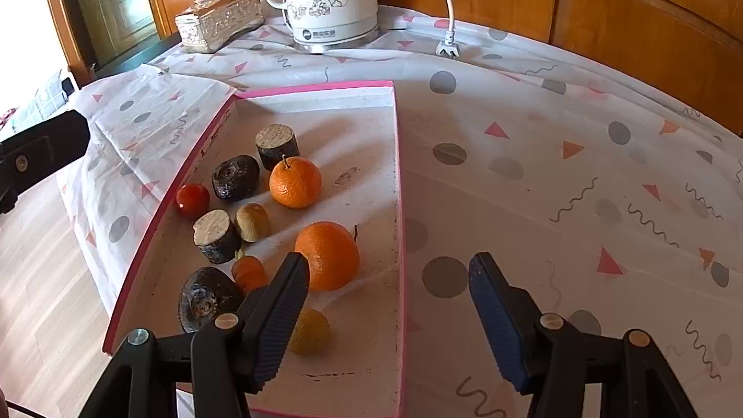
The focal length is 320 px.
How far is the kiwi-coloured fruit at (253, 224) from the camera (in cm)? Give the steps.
Physical size ≈ 2.6 cm
Edges: (244, 204), (260, 239)
Apparent size = √((260 - 244)² + (239 - 204)²) = 38 px
Distance from the camera = focal length · physical size / apparent size = 320 · 2.6 / 38 = 21.9 cm
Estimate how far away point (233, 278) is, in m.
0.177
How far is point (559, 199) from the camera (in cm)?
24.4
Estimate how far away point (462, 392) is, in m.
0.141
